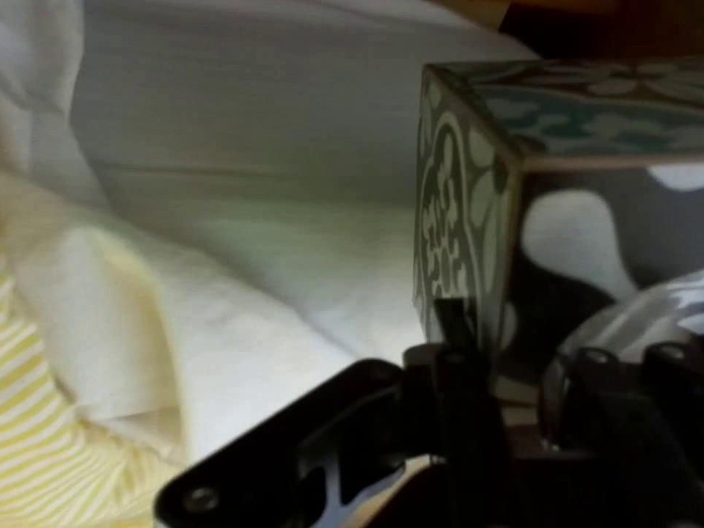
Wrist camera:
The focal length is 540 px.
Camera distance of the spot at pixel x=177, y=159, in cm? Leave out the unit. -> 26.9
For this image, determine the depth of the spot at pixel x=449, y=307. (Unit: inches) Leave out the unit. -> 6.2
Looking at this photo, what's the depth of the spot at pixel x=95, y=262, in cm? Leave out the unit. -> 22.3
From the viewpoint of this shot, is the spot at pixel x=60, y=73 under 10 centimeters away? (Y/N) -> N
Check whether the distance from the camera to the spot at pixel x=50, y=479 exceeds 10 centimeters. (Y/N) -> Y
